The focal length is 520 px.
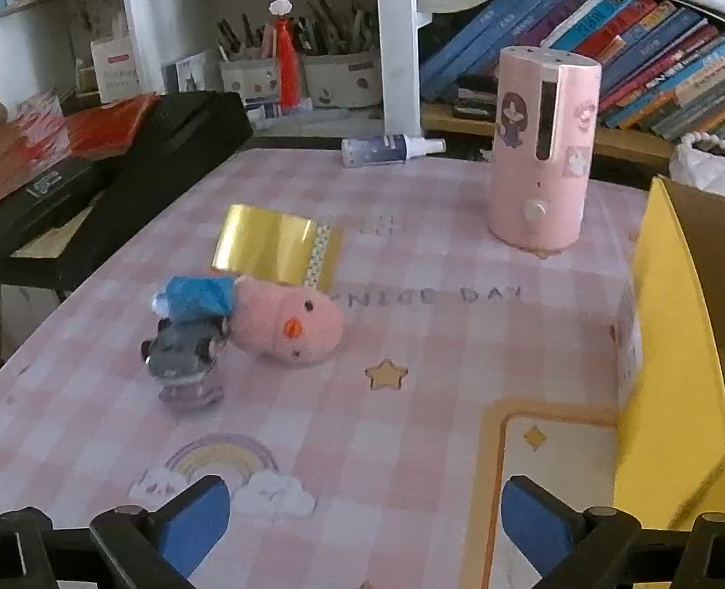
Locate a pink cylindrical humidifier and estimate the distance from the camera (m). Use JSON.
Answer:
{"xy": [540, 146], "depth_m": 0.370}

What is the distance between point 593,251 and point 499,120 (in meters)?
0.142

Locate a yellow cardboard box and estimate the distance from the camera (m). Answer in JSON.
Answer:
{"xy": [675, 343], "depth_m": 0.196}

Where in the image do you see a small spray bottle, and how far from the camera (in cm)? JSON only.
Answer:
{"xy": [391, 144], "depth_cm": 57.5}

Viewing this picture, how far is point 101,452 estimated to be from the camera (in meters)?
0.275

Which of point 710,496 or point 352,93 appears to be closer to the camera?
point 710,496

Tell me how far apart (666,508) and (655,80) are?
0.582 metres

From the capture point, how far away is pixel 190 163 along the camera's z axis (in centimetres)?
58.1

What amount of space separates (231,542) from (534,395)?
19.3 centimetres

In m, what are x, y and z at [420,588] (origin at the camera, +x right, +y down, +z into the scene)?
(0.026, 0.131, 0.205)

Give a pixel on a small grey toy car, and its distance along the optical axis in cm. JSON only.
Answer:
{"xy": [182, 356], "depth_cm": 27.2}

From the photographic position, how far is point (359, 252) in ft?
1.422

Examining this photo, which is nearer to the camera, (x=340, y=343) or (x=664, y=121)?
(x=340, y=343)

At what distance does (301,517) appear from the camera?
0.239 meters

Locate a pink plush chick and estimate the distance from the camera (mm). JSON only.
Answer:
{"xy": [286, 325], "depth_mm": 303}

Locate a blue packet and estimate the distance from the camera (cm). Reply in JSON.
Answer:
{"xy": [195, 296], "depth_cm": 29.2}

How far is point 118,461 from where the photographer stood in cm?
26.9

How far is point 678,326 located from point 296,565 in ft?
0.676

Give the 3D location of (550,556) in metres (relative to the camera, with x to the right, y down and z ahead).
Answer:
(0.041, 0.055, 0.095)

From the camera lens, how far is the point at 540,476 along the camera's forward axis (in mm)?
250

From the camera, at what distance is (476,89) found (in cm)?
59.8

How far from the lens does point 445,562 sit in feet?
0.704
